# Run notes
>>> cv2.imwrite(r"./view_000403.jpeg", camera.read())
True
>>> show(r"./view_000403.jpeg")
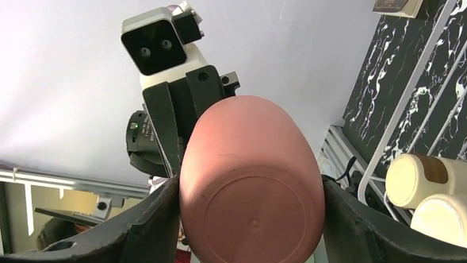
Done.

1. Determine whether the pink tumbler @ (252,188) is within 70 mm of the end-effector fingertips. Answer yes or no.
yes
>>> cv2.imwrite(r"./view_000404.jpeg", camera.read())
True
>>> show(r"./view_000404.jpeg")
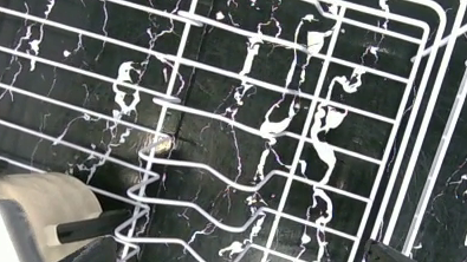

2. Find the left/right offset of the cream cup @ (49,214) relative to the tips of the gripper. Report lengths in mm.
125 to the left
